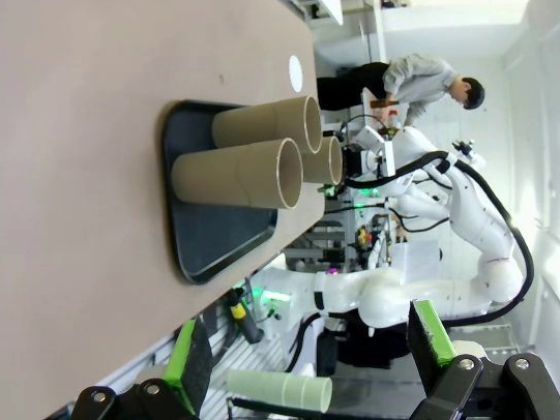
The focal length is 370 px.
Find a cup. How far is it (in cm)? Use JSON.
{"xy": [294, 119], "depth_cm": 51.7}
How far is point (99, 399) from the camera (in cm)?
8.0
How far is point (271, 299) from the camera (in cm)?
101.9
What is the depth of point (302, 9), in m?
3.416
